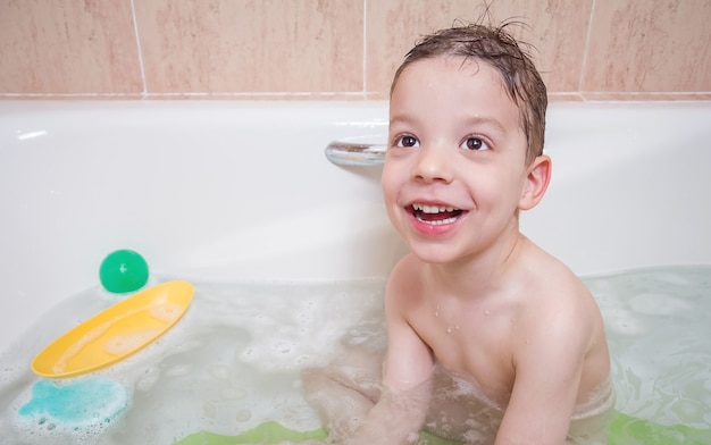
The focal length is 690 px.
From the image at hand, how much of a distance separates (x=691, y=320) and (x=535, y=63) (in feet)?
1.74

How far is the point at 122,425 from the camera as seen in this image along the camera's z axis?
3.02 feet

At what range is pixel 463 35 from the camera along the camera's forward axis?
2.39ft

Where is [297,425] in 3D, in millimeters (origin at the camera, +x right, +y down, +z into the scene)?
(-79, 274, 928)

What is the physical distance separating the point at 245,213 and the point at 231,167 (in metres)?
0.09

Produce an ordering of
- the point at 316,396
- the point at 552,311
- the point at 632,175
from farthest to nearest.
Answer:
1. the point at 632,175
2. the point at 316,396
3. the point at 552,311

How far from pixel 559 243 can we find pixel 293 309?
0.47 metres

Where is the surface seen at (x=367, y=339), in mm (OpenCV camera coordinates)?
(19, 185, 1079)

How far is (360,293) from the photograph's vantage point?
3.92ft

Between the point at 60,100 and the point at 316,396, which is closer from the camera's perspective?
the point at 316,396

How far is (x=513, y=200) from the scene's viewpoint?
0.73m

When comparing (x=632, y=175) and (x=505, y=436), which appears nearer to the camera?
(x=505, y=436)

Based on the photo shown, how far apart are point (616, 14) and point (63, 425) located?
3.70ft

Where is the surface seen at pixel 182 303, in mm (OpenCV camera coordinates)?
(-294, 138, 1166)

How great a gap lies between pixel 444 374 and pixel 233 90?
27.4 inches

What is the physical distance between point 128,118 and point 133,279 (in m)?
0.28

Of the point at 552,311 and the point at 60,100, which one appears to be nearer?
the point at 552,311

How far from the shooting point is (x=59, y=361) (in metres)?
1.04

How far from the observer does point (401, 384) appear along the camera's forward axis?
90 cm

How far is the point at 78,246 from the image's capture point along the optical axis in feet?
3.90

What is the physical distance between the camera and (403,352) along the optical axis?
0.90 metres

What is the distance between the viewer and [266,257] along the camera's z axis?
1226 millimetres

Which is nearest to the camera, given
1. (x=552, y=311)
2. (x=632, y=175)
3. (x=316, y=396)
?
(x=552, y=311)
